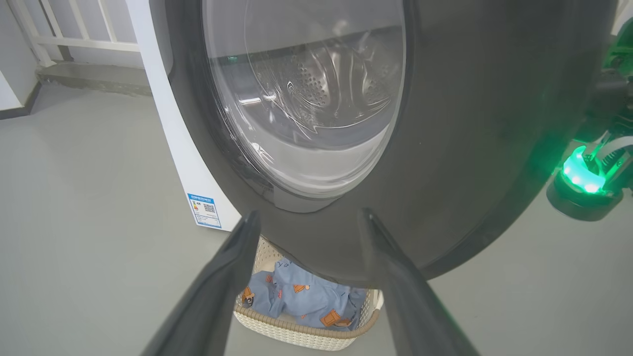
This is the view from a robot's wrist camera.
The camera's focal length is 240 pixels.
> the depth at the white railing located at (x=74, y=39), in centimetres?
Approximately 107.2 cm.
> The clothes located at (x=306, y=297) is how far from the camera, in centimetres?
It's about 42.4 cm away.
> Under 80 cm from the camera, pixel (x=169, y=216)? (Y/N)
Y
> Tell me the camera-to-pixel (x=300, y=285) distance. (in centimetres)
Maybe 43.4 cm.
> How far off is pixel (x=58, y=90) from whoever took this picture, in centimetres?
That's 115.5 cm.
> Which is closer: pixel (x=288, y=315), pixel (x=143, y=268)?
Pixel (x=288, y=315) is closer.
